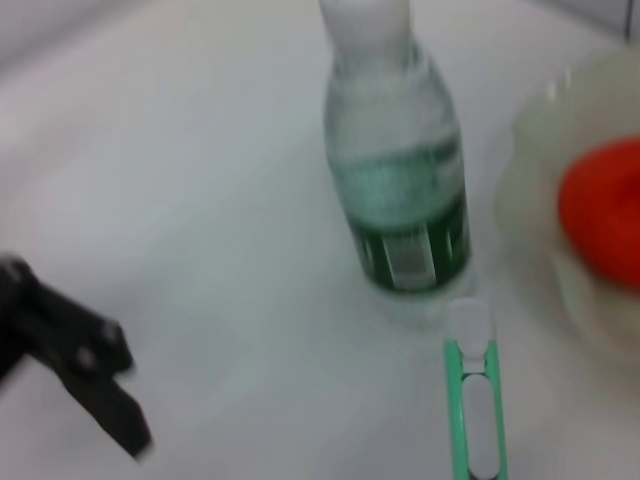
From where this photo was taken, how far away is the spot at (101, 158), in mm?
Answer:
~575 mm.
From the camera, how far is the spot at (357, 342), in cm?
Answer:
~36.8 cm.
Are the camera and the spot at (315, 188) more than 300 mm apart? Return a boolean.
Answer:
True
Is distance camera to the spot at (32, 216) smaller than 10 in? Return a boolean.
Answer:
False
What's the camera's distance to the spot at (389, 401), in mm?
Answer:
~337 mm.
